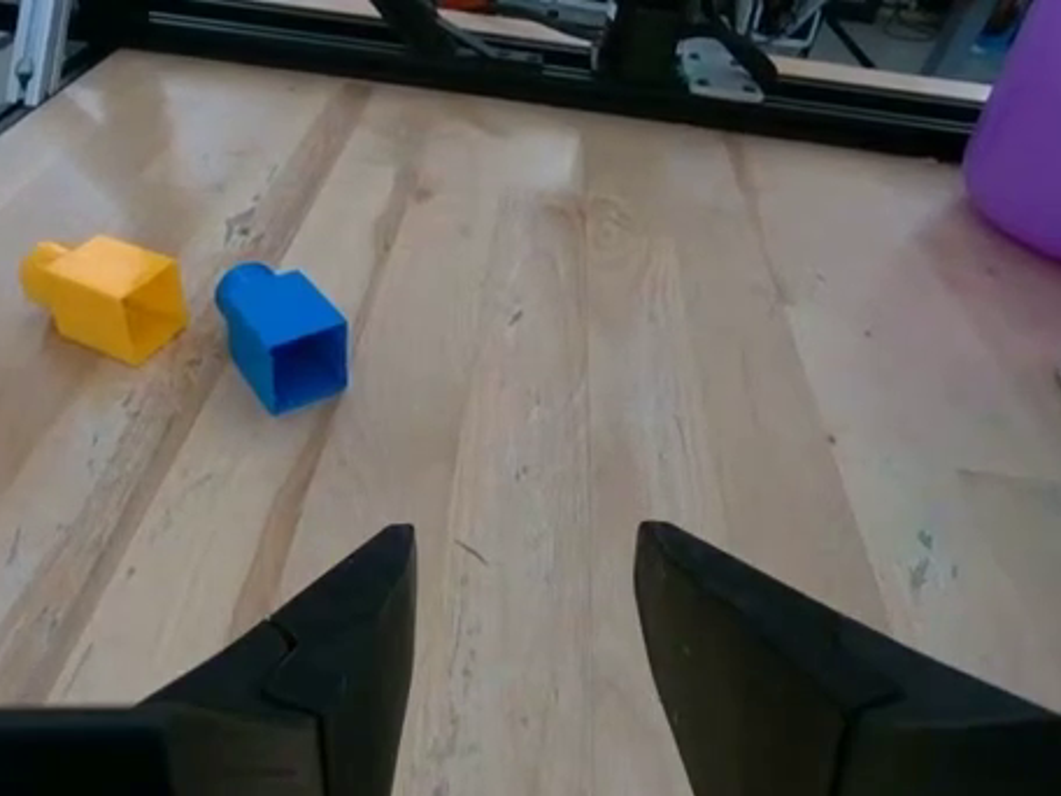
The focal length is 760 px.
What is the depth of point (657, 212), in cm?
41.3
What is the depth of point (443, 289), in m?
0.340
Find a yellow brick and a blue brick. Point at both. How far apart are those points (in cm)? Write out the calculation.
Yellow brick: at (112, 296), depth ≈ 26.5 cm
Blue brick: at (282, 340), depth ≈ 25.3 cm
Difference in the image plane ≈ 6.5 cm
Depth difference = 26.5 - 25.3 = 1.2 cm
Straight-line distance = √(difference in the image plane² + depth difference²) = √(6.5² + 1.2²) = 6.6 cm
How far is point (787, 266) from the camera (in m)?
0.384
